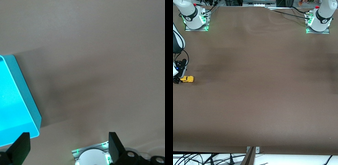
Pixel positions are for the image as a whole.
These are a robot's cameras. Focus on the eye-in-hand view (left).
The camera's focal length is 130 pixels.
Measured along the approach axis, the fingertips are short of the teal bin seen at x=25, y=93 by 13.1 in.
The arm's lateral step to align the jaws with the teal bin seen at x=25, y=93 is 7.4 in left.
